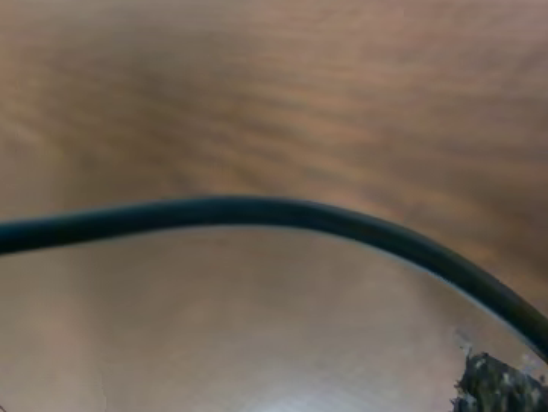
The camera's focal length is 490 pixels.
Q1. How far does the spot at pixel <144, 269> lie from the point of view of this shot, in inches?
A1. 10.4

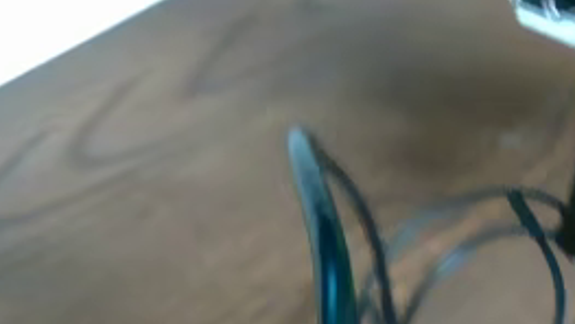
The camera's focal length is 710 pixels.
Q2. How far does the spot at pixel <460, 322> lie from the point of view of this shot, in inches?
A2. 18.1

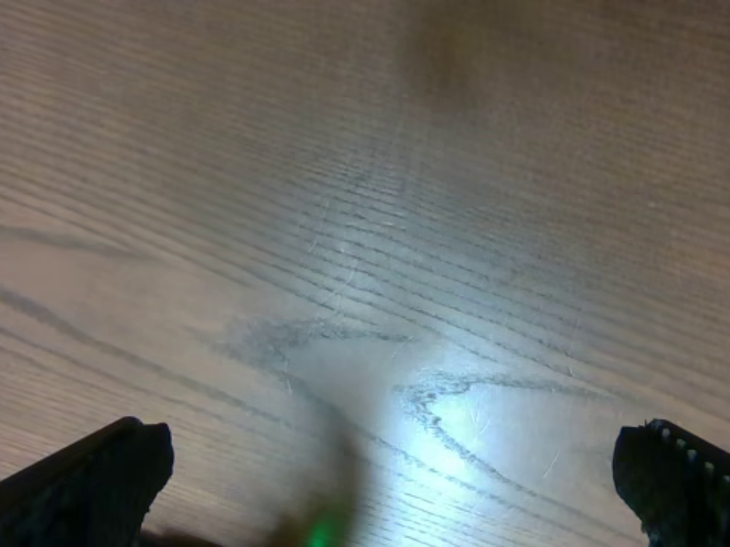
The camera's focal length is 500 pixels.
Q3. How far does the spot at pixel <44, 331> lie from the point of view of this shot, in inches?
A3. 12.0

